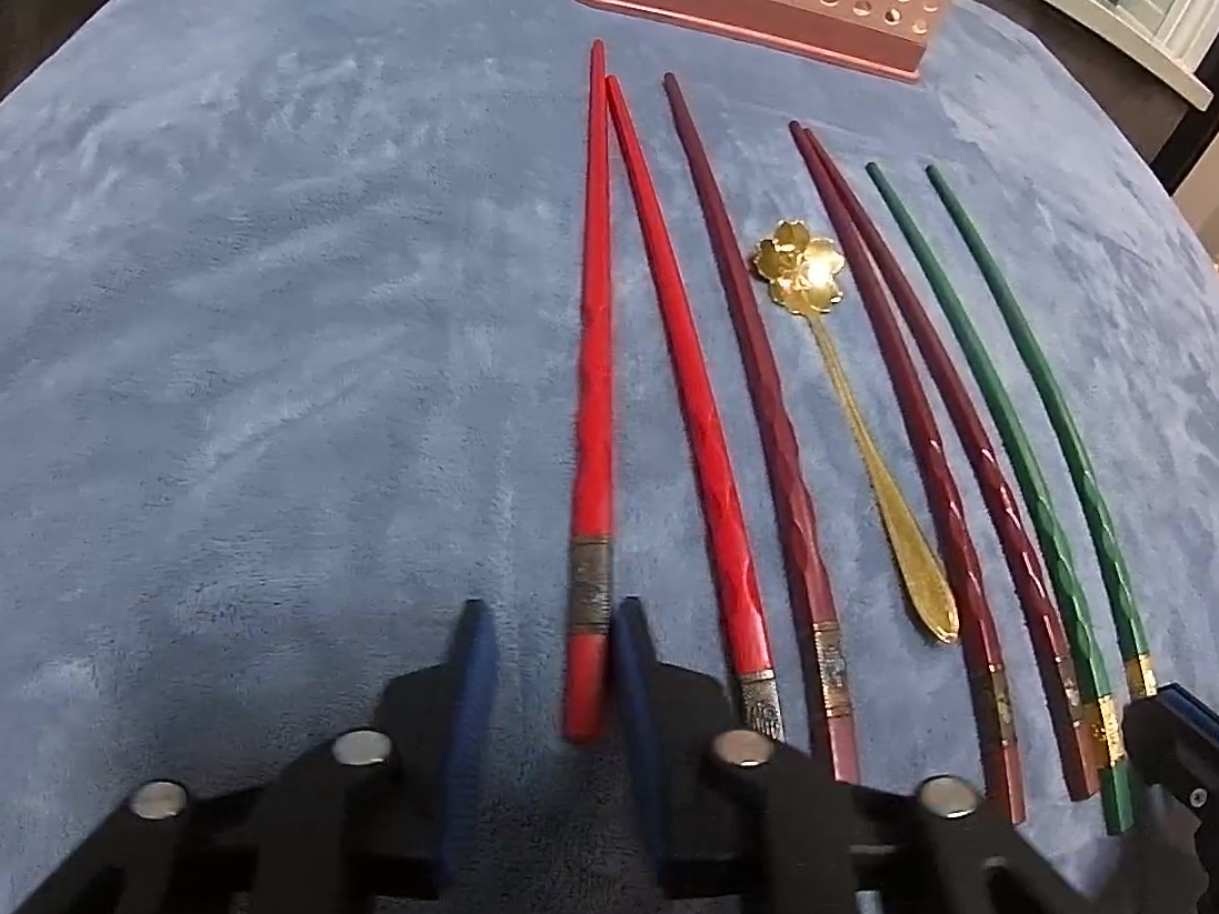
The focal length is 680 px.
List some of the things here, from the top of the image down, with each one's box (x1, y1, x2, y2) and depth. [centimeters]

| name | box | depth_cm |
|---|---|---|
| red chopstick | [563, 40, 613, 743] | 13.4 |
| red chopstick | [663, 73, 860, 782] | 13.1 |
| red chopstick | [606, 76, 782, 740] | 13.5 |
| red chopstick | [790, 121, 1026, 824] | 13.0 |
| gold flower spoon | [752, 221, 960, 643] | 17.2 |

